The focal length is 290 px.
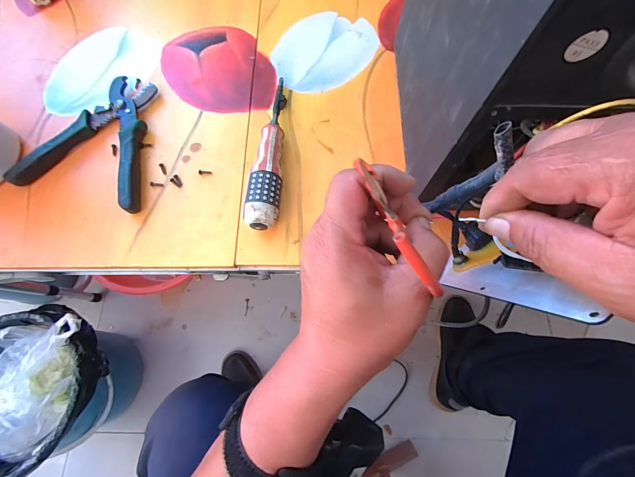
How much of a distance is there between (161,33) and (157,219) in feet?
0.851

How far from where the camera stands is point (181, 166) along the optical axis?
1.016 ft

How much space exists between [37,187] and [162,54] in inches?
8.32

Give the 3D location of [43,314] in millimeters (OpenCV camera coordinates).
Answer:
(-545, 150, 576)

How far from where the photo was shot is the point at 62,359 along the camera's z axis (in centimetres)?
57.4

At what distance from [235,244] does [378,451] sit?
0.208 m

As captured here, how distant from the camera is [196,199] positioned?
299 millimetres

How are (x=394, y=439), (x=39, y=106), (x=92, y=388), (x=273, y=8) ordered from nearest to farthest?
(x=39, y=106) → (x=273, y=8) → (x=92, y=388) → (x=394, y=439)

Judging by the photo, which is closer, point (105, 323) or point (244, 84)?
point (244, 84)

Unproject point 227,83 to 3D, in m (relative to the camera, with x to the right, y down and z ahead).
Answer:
(-0.106, -0.184, 0.342)

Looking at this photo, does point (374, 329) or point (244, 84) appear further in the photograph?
point (244, 84)

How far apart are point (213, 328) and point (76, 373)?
12.10 inches

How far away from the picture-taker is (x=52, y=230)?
295mm

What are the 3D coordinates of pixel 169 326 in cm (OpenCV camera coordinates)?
(-40.1, 23.9, 78.5)

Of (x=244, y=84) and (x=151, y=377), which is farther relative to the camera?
(x=151, y=377)

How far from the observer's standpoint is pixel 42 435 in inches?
21.38

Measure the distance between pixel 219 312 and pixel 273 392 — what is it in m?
0.686

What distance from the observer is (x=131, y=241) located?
0.945 ft

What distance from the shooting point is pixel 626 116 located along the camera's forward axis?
0.382ft

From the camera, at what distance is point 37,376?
0.542m

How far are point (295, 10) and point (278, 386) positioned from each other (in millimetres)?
444

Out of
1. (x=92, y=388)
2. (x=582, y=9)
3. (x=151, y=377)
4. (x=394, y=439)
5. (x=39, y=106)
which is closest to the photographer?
(x=582, y=9)

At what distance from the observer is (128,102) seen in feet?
1.050
